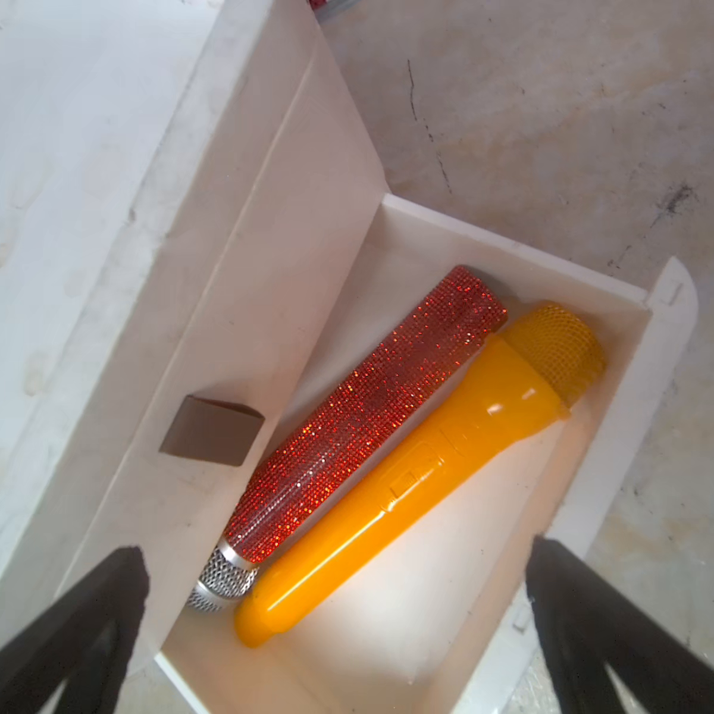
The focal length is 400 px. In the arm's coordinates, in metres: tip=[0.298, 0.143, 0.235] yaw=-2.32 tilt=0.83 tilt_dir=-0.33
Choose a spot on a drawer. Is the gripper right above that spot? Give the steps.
Drawer: at (424, 618)
Going straight down, the gripper lands at: (442, 519)
Offset right in the picture ≈ -0.014 m
Offset up in the picture ≈ -0.050 m
Picture right, in the arm's axes = (cos(yaw), sin(yaw)) = (cos(-2.32), sin(-2.32)) = (-0.681, -0.732)
Picture up, in the arm's axes = (-sin(yaw), cos(yaw)) = (0.732, -0.681)
Move = offset right × picture right + offset up × picture up = -0.014 × (-0.681, -0.732) + (-0.050) × (0.732, -0.681) = (-0.027, 0.044) m
New position = tip + move = (0.298, 0.143) + (-0.027, 0.044) = (0.271, 0.187) m
Distance to move = √((-0.027)² + 0.044²) = 0.052 m
Lined up (within 0.02 m)? 0.052 ≥ 0.02, so no
